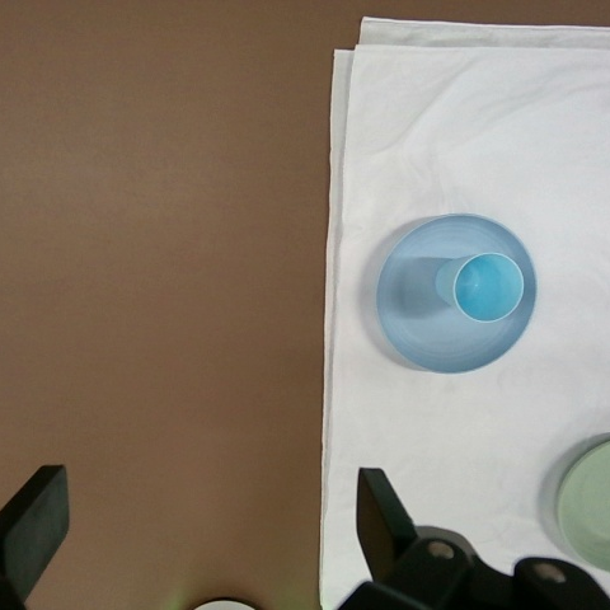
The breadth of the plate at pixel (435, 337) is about 19.8cm.
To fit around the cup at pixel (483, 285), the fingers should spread 9.5cm.
